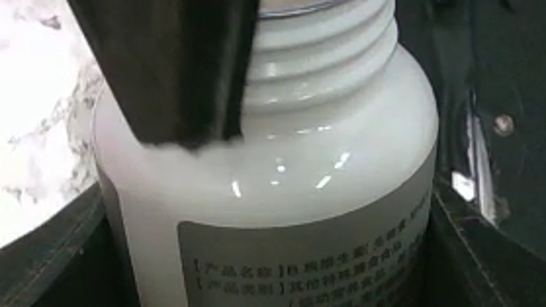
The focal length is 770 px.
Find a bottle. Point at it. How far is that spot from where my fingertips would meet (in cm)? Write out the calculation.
Where the fingertips would meet: at (279, 192), depth ≈ 14.9 cm
Bottle: at (271, 243), depth ≈ 9.5 cm
Forward = object depth - fingertip depth = 9.5 - 14.9 = -5.4 cm
Right of the fingertips ≈ 0.1 cm
Down from the fingertips ≈ 0.0 cm
Straight-line distance = √(forward² + right² + down²) = √((-5.4)² + 0.1² + 0.0²) = 5.4 cm
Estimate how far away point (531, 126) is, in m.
0.390
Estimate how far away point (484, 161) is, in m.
0.373
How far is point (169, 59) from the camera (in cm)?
7.0
